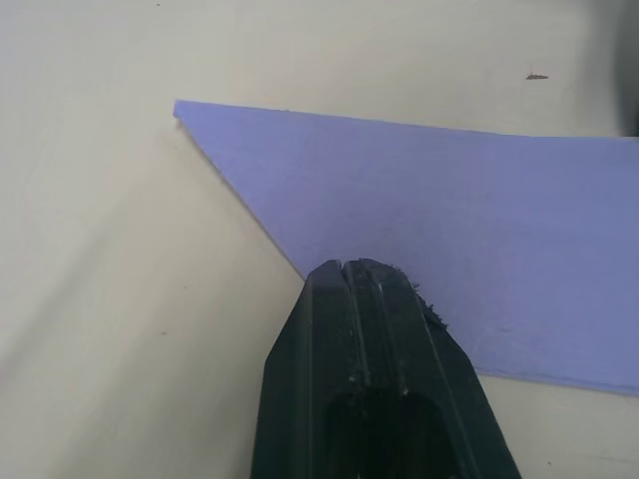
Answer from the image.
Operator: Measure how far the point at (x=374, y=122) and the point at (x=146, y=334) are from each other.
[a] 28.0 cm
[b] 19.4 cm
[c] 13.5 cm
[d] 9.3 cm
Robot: d
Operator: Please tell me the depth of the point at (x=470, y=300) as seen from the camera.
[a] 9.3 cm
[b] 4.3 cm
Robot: a
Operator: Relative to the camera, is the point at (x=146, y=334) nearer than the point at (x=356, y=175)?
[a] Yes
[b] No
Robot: a
